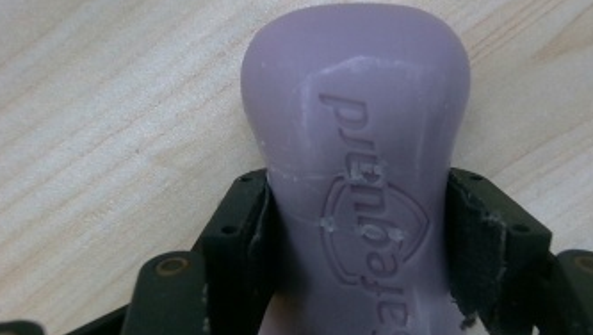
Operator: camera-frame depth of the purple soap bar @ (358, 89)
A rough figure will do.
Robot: ~3 inches
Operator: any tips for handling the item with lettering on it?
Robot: Grip gently, slippery if wet
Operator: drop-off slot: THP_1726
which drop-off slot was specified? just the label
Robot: THP_1726
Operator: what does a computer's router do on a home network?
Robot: It passes data between the home's devices and the internet.
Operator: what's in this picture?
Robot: A purple Safeguard soap bar is held between two black gripper fingers above a light wood-grain surface.
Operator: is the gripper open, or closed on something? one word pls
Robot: Closed
